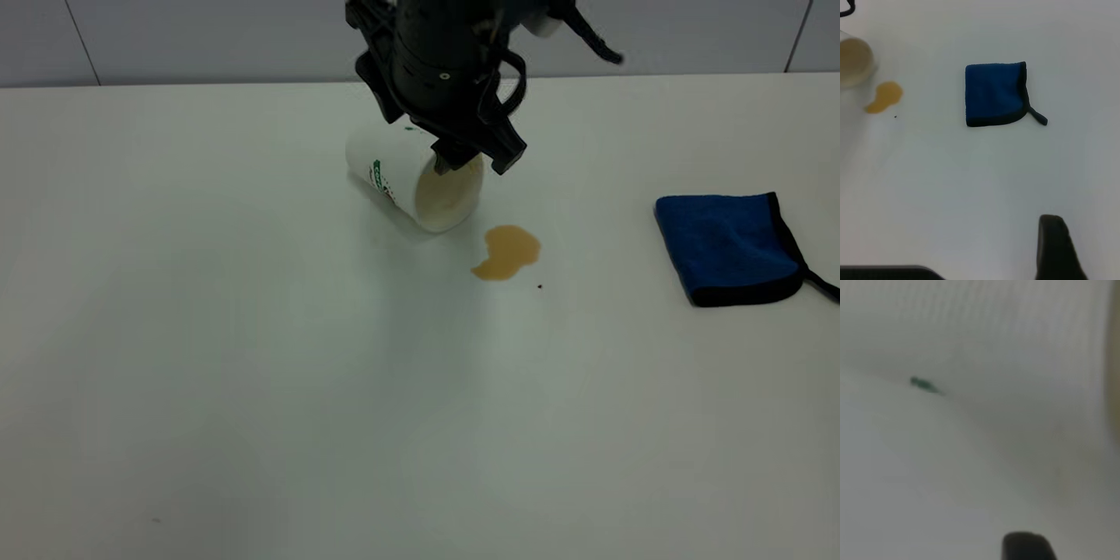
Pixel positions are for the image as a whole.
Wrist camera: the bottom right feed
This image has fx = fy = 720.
Query: what's the real distance the spot at pixel x=970, y=529 to the spot at pixel x=1011, y=450
Give it in millimetres. Leave out the unit.
Result: 38
Query: How far is the spot at pixel x=866, y=449 from where the picture was taken? Give it in millimetres. Leave out the unit.
Result: 310
Query: What is the depth value of the spot at pixel x=868, y=489? Give it in millimetres. Leave out the unit.
Result: 311
